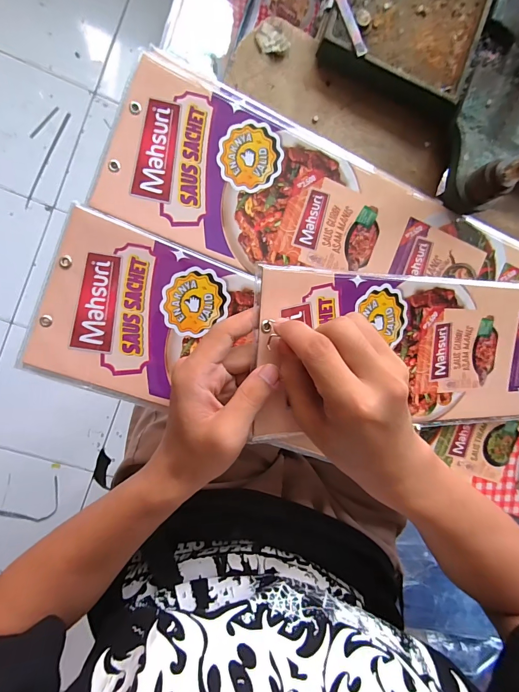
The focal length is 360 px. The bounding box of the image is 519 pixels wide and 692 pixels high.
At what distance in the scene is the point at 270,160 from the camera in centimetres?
30.4

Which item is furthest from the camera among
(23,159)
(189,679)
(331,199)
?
(23,159)

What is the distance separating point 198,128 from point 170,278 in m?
0.125

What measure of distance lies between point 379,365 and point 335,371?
2.7 centimetres

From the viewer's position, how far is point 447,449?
14.09 inches

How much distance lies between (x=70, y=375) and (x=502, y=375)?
392mm

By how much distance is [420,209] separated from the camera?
1.095ft

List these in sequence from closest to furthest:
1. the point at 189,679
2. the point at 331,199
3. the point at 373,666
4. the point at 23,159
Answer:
the point at 189,679 → the point at 373,666 → the point at 331,199 → the point at 23,159

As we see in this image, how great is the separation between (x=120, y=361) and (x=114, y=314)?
0.126 ft

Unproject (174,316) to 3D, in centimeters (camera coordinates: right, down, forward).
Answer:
(-7.0, -2.4, 29.2)

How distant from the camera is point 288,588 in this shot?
29.3 centimetres

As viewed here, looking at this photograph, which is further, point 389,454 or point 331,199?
point 331,199

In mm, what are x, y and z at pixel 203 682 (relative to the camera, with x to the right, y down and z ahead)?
(-32, 192, 203)

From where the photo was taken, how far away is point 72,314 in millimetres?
279

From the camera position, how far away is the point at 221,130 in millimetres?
294

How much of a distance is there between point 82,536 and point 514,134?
49.7 centimetres

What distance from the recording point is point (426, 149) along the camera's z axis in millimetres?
344

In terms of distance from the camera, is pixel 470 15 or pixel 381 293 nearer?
pixel 381 293

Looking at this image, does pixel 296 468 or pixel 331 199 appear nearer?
pixel 331 199

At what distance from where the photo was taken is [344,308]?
27.7 cm

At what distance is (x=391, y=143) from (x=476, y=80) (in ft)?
0.264

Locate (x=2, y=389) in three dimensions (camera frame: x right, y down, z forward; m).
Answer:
(-0.694, 0.116, 0.959)

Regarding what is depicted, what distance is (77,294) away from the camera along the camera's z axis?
277 millimetres
